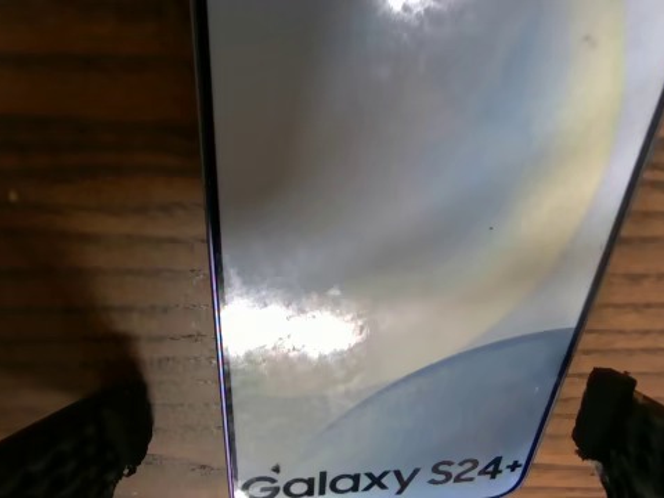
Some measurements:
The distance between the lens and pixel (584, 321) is 4 inches.
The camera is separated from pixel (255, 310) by 3 inches.
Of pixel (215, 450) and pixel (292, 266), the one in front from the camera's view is pixel (292, 266).
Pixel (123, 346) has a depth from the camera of 4 inches.
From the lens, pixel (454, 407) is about 4 inches away.
